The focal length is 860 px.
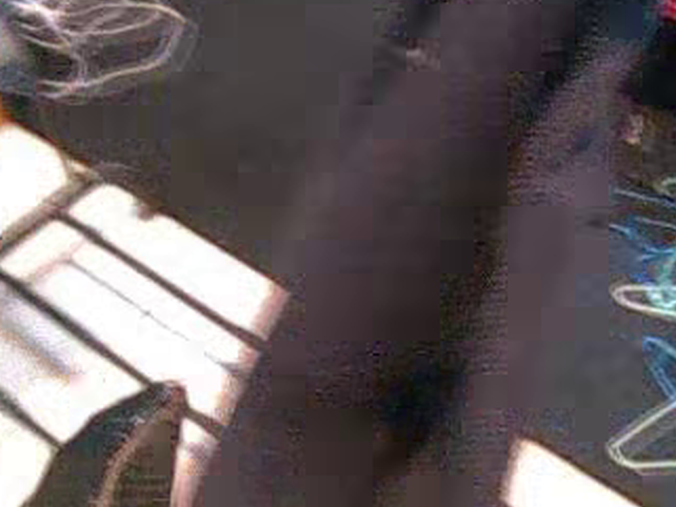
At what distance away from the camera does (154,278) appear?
108.8cm

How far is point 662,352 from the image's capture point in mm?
1012

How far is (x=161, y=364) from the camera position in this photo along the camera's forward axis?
101.5 centimetres

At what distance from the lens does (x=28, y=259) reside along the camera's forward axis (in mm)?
1115

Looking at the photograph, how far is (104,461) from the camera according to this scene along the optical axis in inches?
3.47

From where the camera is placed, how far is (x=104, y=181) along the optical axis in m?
1.063

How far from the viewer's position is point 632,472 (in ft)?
2.990

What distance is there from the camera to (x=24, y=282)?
108.5cm
